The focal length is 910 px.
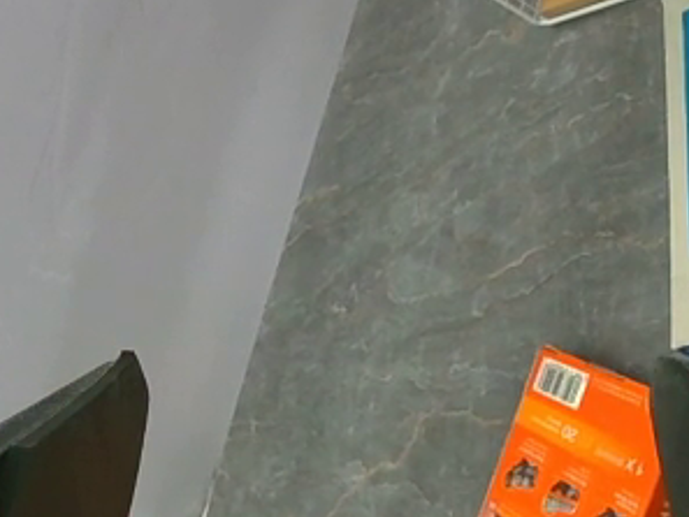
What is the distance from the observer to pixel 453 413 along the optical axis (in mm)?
549

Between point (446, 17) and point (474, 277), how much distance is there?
0.236 meters

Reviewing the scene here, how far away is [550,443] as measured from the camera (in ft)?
1.435

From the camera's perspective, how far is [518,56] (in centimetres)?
60.2

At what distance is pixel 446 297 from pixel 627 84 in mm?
178

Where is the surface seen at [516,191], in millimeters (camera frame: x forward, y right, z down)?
(561, 108, -42)

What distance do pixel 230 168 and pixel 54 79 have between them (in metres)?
0.174

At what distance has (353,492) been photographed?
0.614 m

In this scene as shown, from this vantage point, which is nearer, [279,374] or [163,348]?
[279,374]

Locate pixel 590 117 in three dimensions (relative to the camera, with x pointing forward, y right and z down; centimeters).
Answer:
(52.1, 14.4, -8.3)

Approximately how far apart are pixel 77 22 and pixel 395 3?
27.5cm

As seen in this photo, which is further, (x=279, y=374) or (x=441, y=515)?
(x=279, y=374)

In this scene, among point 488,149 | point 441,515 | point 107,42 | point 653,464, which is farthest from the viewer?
point 107,42

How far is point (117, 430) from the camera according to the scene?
0.137m

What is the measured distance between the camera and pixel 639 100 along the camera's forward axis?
1.610 feet

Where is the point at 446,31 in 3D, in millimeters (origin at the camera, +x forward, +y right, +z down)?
(691, 79, -174)

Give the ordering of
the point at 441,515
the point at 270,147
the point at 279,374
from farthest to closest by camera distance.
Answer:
1. the point at 270,147
2. the point at 279,374
3. the point at 441,515

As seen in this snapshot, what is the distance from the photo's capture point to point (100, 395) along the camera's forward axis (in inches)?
5.19

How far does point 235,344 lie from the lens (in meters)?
0.882

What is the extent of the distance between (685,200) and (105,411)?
32.9cm

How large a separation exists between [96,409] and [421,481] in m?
0.450

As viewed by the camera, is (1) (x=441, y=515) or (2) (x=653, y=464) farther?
(1) (x=441, y=515)

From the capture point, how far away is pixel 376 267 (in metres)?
0.675
